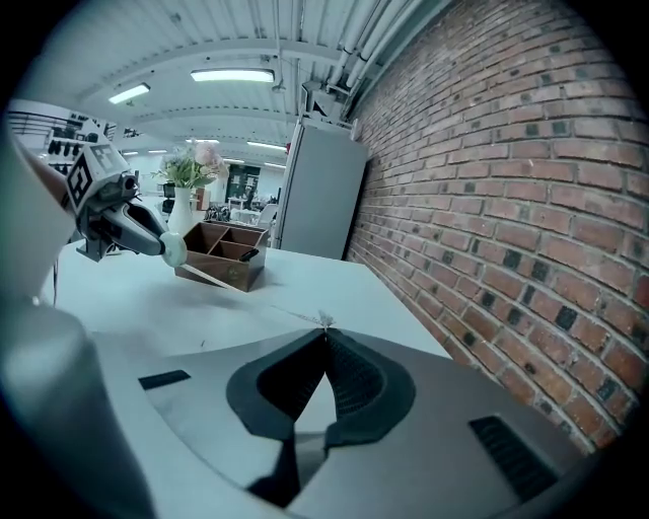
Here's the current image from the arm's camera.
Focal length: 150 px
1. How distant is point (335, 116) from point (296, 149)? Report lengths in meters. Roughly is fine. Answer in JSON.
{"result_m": 1.84}
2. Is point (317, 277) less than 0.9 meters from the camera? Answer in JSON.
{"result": true}
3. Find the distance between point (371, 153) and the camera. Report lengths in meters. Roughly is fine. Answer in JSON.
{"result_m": 1.09}
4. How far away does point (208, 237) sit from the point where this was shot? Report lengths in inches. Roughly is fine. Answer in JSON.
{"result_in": 14}
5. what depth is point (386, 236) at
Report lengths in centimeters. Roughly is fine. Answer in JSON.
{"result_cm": 79}
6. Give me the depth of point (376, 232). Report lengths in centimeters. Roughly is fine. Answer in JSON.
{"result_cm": 89}
